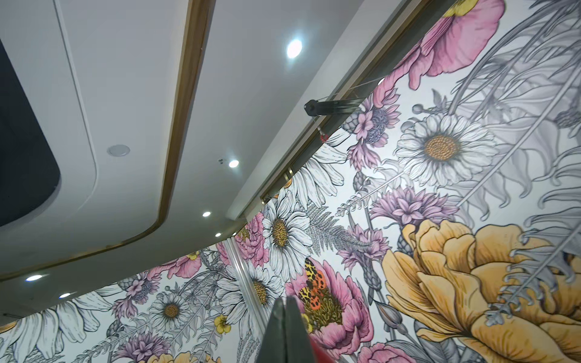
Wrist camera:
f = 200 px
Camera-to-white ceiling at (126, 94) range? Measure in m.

1.28

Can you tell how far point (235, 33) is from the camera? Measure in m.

1.29

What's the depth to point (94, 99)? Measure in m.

1.22

